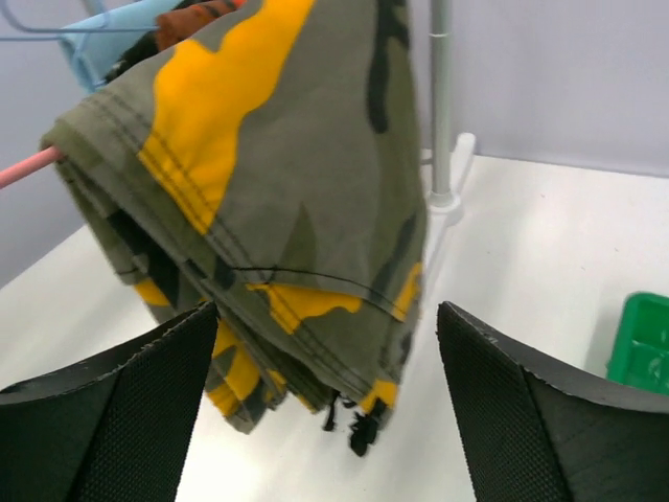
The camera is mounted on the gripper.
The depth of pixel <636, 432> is 5.3 centimeters.
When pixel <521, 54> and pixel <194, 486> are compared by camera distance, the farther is pixel <521, 54>.
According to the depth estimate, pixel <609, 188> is 57.6 centimeters from the camera.
